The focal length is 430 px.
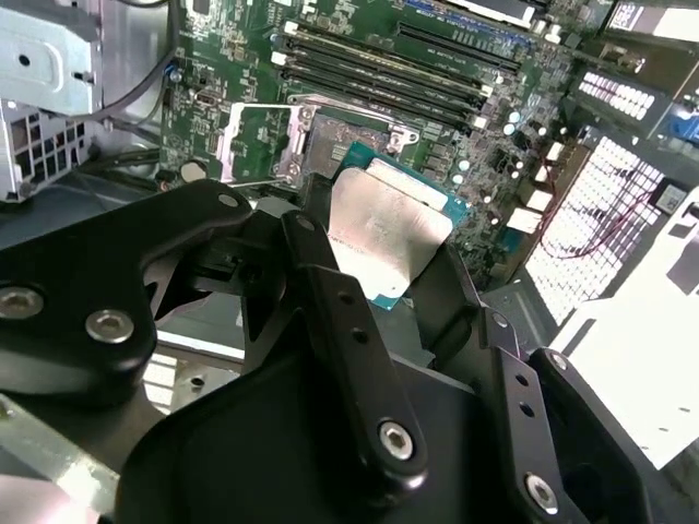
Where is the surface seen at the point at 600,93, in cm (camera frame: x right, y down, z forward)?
(16.0, -10.5, 27.2)

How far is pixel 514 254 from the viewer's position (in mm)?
364

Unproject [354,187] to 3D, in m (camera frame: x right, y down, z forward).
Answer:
(0.002, -0.023, 0.142)

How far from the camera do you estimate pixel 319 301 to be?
0.281 ft

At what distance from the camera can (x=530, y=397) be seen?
0.091 metres

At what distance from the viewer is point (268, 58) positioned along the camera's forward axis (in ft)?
1.011

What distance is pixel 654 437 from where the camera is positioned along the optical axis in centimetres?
54.1

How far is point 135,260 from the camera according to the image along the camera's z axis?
79 millimetres

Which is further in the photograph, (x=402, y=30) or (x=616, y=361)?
(x=616, y=361)

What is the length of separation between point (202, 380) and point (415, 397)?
1.418 feet

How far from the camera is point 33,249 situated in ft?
0.232

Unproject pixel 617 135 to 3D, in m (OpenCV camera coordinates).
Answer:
(0.173, -0.079, 0.275)

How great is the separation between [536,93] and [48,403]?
341mm

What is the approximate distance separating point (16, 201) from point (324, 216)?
0.272 metres

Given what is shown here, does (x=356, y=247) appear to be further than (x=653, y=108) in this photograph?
No

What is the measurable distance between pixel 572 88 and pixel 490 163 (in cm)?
7.5

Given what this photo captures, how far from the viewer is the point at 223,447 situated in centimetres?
6.0

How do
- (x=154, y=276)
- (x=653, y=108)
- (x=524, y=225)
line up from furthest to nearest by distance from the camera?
(x=524, y=225), (x=653, y=108), (x=154, y=276)

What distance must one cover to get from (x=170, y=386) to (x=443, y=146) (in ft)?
1.338

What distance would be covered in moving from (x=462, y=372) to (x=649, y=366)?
495mm

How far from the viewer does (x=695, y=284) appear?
37.0 centimetres

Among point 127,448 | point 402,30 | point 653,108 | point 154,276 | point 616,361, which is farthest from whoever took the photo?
point 616,361

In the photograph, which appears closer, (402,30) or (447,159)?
(402,30)
